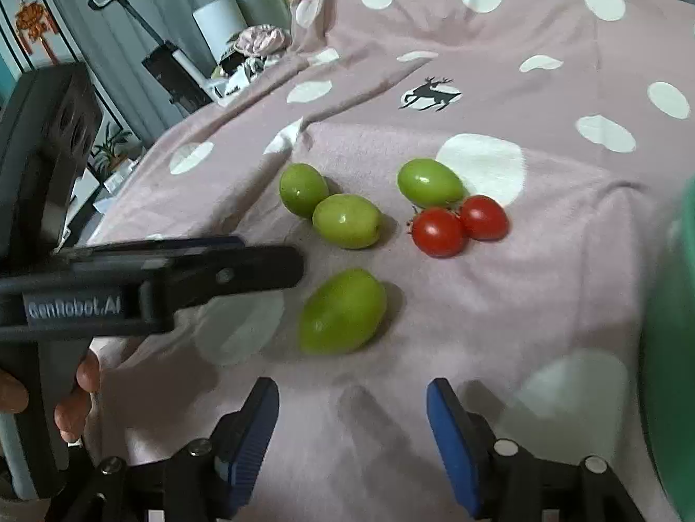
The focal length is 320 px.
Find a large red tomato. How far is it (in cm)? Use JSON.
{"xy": [437, 229], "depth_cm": 17.4}
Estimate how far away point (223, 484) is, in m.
0.062
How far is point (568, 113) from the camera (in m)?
0.237
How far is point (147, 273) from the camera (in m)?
0.070
